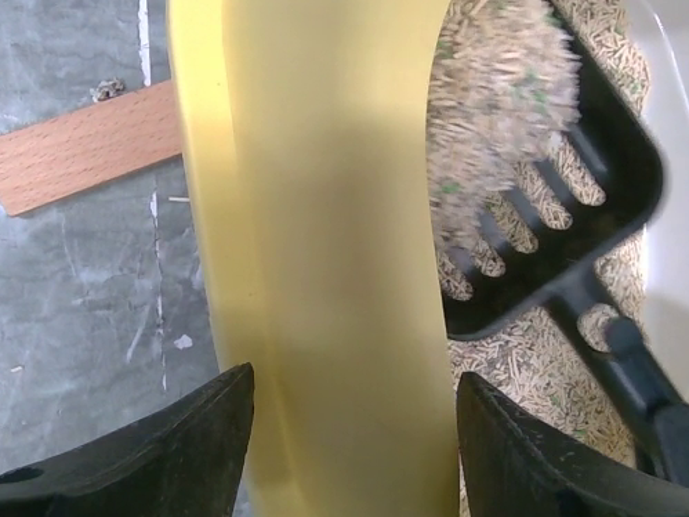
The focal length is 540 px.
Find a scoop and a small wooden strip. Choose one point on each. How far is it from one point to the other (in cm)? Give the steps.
Scoop: at (555, 188), depth ≈ 19.8 cm
Small wooden strip: at (72, 161), depth ≈ 19.2 cm
Difference across the image ≈ 17.5 cm
Depth difference = 19.8 − 19.2 = 0.6 cm
Distance = √(difference across the image² + depth difference²) = √(17.5² + 0.6²) = 17.5 cm
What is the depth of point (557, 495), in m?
0.07
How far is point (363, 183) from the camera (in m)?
0.10
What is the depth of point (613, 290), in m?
0.32
